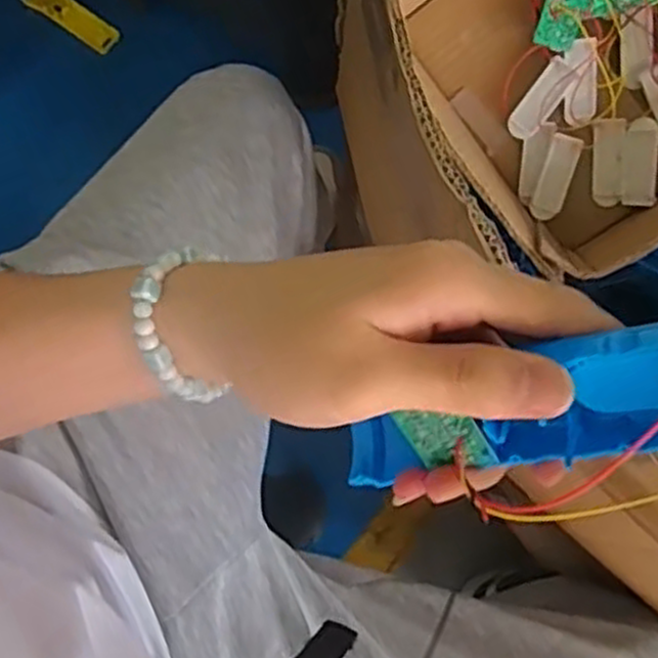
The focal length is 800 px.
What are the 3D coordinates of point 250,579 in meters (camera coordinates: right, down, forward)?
(-0.048, 0.154, 0.516)

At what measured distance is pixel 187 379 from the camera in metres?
0.293

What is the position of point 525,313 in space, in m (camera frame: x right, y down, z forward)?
(0.058, -0.005, 0.234)

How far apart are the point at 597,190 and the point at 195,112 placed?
0.294 meters

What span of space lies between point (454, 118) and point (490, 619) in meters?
0.345

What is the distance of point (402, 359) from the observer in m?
0.233

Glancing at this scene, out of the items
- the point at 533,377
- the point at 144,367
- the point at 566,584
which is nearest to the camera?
the point at 533,377

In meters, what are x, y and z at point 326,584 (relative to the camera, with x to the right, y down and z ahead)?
(-0.001, 0.173, 0.566)

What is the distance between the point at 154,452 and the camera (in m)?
0.505

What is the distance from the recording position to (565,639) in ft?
1.804

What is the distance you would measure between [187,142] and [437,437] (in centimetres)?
38.4

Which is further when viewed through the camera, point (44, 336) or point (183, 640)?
point (183, 640)

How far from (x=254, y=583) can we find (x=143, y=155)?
1.004ft

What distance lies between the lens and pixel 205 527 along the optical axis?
0.501 m

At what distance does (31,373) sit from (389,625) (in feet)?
1.122

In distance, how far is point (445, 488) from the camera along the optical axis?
0.896 ft

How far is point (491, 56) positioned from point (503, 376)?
14.01 inches

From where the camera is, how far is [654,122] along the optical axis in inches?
19.66

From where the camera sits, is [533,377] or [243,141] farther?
[243,141]

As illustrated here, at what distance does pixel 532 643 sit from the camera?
1.803ft

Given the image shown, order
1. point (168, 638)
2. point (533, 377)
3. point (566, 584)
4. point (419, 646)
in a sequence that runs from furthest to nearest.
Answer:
point (566, 584) → point (419, 646) → point (168, 638) → point (533, 377)

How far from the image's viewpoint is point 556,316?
0.766ft

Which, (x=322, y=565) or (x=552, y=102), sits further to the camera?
(x=322, y=565)
